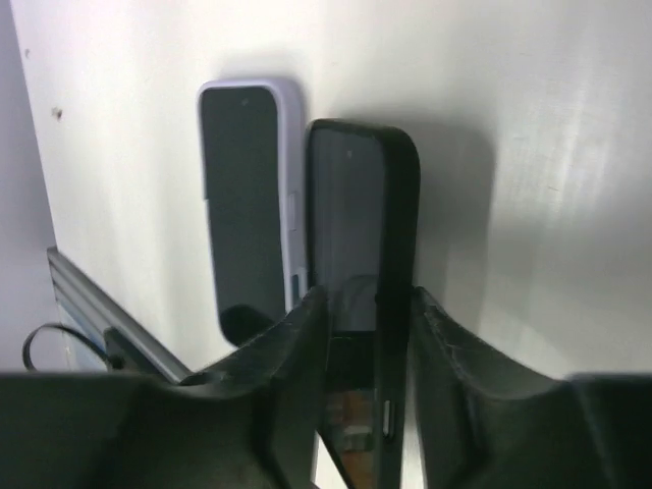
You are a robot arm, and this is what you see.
### How far away is the phone at 250,109 from the hand's fingertips in millimeters? Roughly is fine. Tell me briefly.
From the fingertips, the distance to the phone at 250,109 comes to 109 mm.

